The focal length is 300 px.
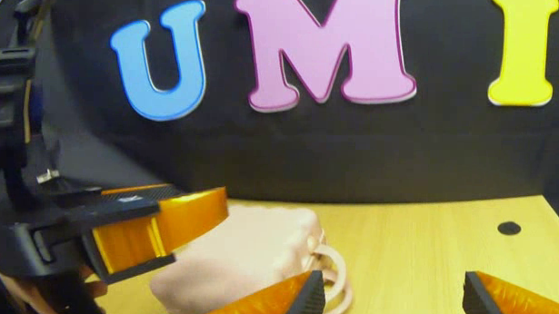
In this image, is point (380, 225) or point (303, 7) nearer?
point (303, 7)

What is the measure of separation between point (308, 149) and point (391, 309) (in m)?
0.428

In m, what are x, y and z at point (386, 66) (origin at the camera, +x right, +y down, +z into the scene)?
(0.200, -0.203, 0.517)

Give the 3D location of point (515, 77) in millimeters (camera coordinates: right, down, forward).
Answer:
(467, -193, 430)

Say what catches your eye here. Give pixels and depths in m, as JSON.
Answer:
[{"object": "wooden table", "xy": [430, 269], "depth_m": 0.462}]

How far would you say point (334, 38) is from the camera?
526 millimetres

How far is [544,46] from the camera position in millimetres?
374

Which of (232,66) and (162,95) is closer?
(232,66)

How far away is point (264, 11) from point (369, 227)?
0.600m

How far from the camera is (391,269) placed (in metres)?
0.500

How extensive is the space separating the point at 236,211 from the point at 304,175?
0.722ft

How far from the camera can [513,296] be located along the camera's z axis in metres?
0.080

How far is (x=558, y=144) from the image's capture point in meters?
0.445

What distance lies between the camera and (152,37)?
63.2 cm

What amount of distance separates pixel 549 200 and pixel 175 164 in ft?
3.567

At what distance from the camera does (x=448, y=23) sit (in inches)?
17.28

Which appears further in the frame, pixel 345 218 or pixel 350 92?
pixel 345 218

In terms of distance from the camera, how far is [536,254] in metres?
0.377
